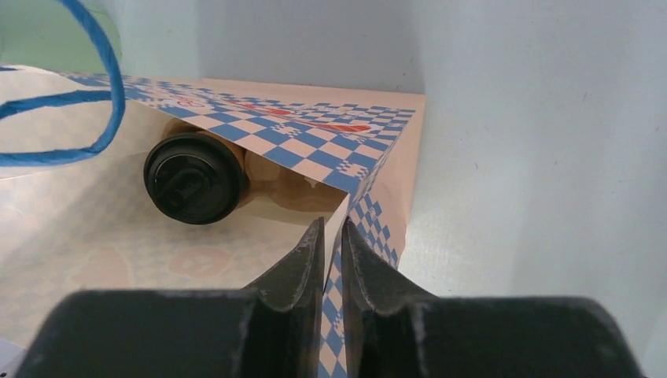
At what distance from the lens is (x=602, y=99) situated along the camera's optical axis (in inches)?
12.62

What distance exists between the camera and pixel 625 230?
1.118ft

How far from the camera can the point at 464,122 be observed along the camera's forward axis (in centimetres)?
35.9

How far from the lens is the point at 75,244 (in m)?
0.293

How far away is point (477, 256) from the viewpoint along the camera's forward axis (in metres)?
0.389

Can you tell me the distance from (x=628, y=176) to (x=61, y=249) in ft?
1.725

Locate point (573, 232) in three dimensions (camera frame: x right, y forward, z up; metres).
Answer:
(0.250, 0.355, -0.046)

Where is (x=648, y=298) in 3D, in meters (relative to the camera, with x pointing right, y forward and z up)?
(0.325, 0.350, -0.114)

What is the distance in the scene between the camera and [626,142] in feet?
1.061

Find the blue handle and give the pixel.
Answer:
(117, 85)

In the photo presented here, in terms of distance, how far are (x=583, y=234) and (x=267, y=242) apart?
327 mm

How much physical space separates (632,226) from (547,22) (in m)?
0.220

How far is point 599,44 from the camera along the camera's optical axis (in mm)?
311

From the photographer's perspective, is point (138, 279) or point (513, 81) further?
point (513, 81)

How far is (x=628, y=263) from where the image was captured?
0.347 metres

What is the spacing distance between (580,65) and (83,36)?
55.1 cm

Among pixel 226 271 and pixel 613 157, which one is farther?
pixel 613 157
